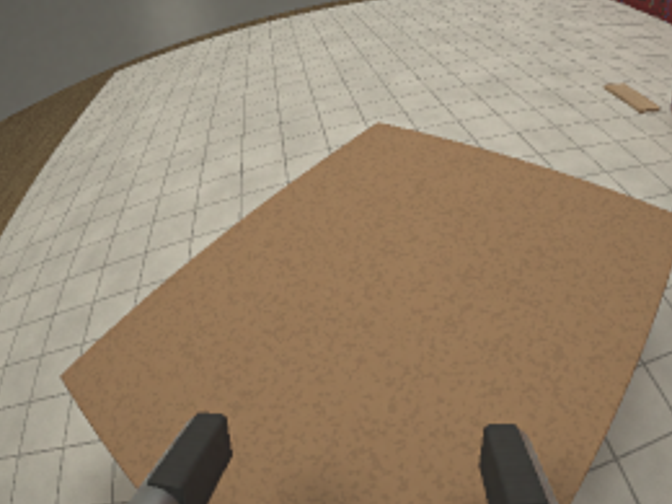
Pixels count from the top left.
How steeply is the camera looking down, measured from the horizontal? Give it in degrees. 40
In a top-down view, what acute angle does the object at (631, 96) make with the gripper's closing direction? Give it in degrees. 75
